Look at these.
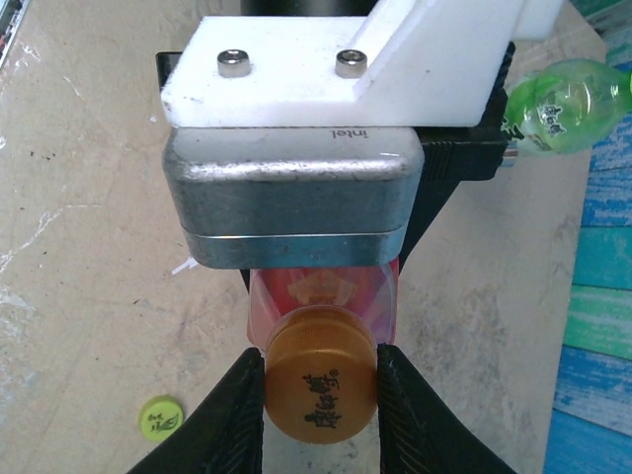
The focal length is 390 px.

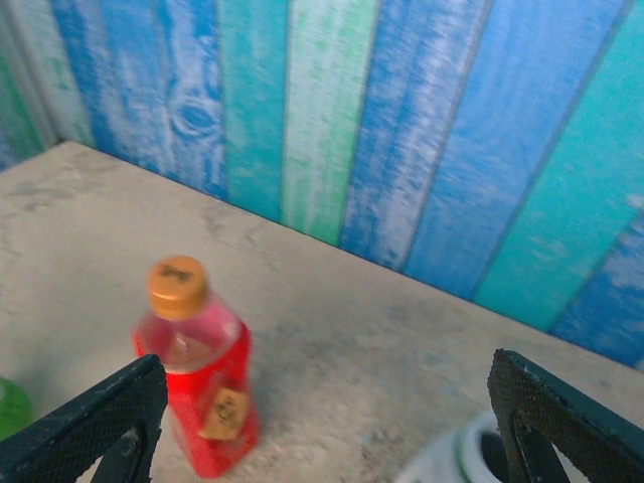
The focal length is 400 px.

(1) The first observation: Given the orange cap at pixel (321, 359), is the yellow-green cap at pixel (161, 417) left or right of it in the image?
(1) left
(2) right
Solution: (1) left
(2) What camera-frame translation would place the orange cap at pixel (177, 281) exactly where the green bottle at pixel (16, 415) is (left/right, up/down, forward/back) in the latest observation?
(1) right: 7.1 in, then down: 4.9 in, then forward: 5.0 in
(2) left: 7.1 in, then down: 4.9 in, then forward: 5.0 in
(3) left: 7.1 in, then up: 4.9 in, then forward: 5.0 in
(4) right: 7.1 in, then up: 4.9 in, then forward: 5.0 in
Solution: (2) left: 7.1 in, then down: 4.9 in, then forward: 5.0 in
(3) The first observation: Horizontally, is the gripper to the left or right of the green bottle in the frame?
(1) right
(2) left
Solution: (2) left
